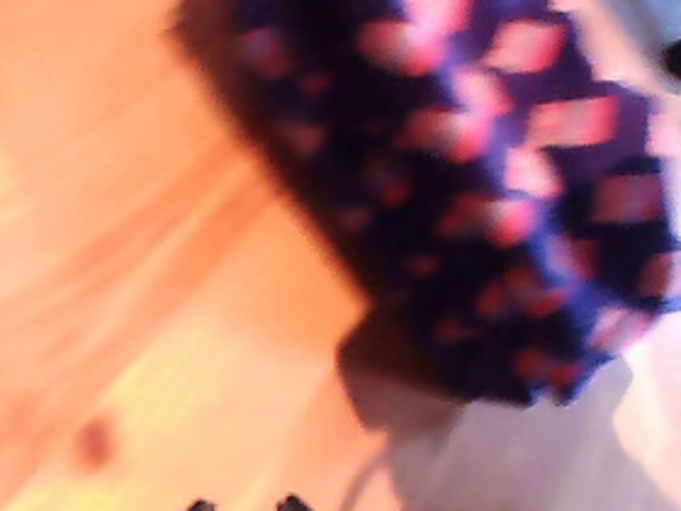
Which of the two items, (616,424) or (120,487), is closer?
(120,487)

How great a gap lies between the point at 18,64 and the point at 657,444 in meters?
0.28

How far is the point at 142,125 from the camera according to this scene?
12.21 inches

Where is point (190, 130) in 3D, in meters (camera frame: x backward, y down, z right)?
(-0.323, -0.037, -0.044)

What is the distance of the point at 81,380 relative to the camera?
26.6 cm

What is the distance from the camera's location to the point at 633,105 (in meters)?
0.34

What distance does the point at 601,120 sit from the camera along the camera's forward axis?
34.1 centimetres

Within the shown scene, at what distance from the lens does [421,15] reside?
30.6 centimetres

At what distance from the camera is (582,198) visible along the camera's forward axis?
34.2cm

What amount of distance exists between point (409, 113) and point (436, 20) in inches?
1.04

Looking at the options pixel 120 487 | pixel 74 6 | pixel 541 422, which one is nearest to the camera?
pixel 120 487

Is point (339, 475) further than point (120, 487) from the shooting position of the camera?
Yes

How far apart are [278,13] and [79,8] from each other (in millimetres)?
59

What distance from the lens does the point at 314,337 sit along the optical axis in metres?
0.33

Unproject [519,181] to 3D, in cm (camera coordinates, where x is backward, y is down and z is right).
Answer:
(-32.1, -2.1, 5.0)

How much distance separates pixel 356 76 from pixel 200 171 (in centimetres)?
5.2

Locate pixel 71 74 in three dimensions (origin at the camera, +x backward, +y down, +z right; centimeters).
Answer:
(-29.8, -5.0, -7.4)

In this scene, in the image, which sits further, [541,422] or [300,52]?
[541,422]

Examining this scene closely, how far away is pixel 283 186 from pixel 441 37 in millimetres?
66

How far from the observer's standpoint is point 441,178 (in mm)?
319

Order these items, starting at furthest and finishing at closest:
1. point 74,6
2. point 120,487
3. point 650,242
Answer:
point 650,242
point 74,6
point 120,487

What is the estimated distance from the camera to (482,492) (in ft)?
1.17

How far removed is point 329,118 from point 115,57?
0.07 m
